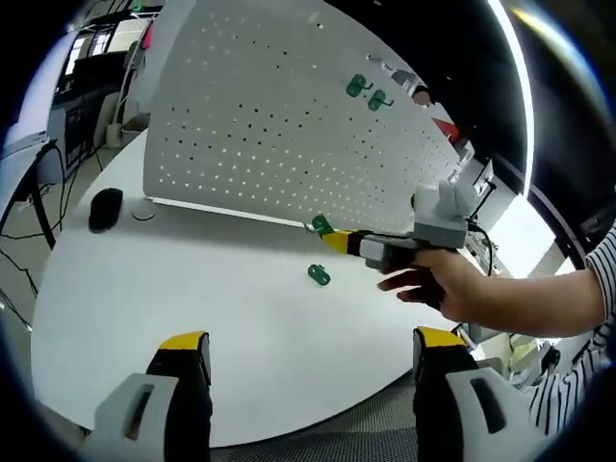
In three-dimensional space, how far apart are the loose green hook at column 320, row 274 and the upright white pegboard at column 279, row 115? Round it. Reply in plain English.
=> approx 28 cm
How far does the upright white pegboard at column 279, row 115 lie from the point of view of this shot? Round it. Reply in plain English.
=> Roughly 28 cm.
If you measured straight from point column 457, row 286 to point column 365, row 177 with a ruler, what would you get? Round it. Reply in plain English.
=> About 31 cm.
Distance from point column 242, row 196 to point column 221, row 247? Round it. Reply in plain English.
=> Somewhere around 11 cm.
